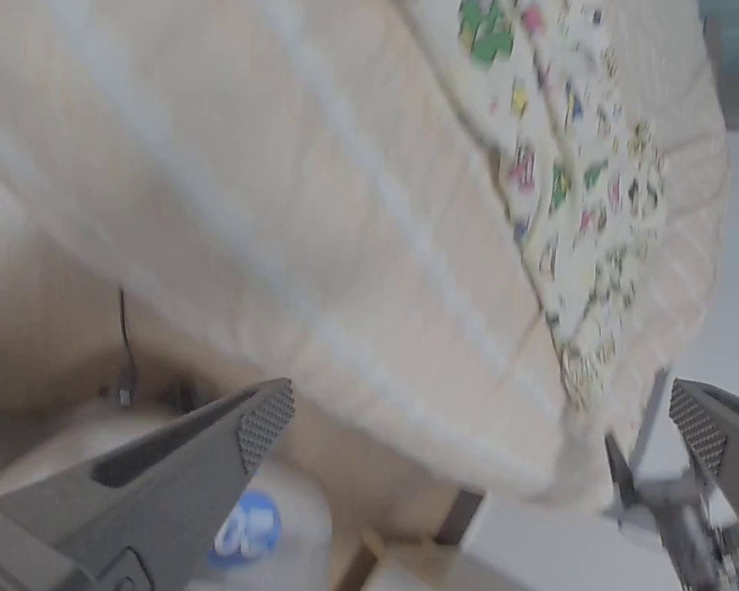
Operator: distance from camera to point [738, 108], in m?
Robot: 1.000 m
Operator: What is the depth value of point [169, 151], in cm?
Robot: 15.8 cm
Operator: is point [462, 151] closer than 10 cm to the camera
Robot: no
